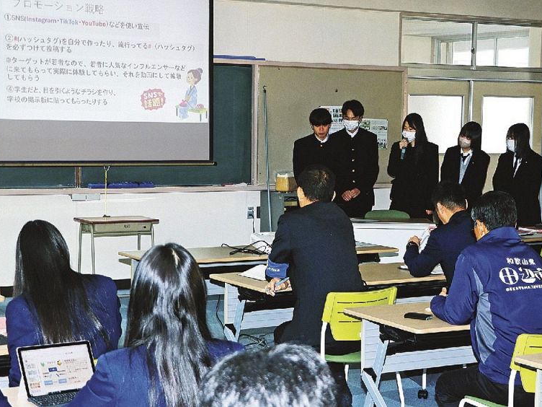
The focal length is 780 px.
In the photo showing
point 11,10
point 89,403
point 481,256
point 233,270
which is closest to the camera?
point 89,403

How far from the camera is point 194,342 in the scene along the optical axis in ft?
6.36

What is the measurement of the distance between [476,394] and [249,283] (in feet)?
4.85

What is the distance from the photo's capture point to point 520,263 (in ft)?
10.3

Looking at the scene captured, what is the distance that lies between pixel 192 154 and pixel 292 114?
43.9 inches

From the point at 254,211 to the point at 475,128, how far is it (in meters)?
2.36

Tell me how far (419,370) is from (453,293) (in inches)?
69.8

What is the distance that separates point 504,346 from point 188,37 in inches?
192

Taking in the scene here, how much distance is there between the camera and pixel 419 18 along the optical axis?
831 centimetres

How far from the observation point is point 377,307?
3.64m

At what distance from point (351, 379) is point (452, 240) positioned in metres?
1.26

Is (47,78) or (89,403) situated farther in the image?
(47,78)

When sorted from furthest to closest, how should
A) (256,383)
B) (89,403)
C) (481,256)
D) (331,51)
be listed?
1. (331,51)
2. (481,256)
3. (89,403)
4. (256,383)

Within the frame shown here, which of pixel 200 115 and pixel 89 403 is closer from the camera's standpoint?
pixel 89 403

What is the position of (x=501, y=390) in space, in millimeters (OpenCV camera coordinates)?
(904, 734, 3048)

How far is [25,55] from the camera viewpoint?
21.5ft

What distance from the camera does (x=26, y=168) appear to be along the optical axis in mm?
6773

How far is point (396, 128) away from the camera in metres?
8.13

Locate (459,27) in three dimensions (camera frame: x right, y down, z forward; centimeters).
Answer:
(208, -194, 855)

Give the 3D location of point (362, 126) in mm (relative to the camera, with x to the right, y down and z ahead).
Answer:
(936, -788, 7972)

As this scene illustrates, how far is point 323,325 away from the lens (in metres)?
3.73

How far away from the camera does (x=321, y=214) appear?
387 centimetres

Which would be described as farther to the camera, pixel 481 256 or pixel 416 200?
pixel 416 200
